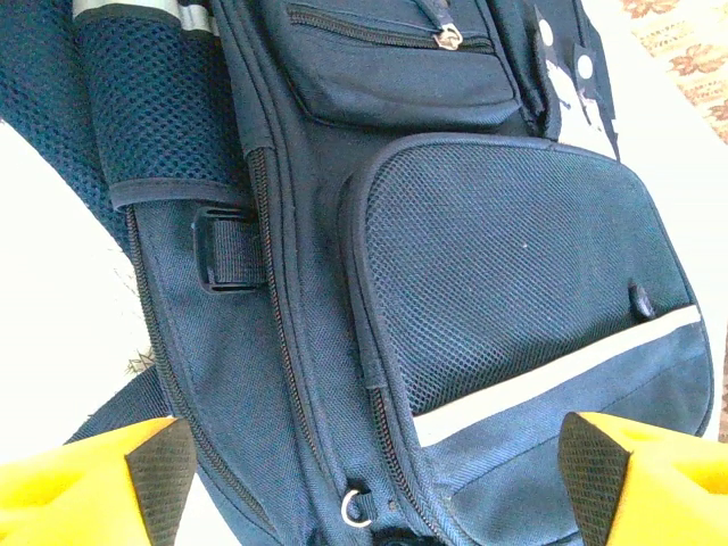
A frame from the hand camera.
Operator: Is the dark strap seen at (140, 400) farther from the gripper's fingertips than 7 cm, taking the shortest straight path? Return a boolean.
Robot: true
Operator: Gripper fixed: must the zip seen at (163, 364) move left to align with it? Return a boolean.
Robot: false
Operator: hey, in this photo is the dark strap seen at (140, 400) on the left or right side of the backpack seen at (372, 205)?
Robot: left
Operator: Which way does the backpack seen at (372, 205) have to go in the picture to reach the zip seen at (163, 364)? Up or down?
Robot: down
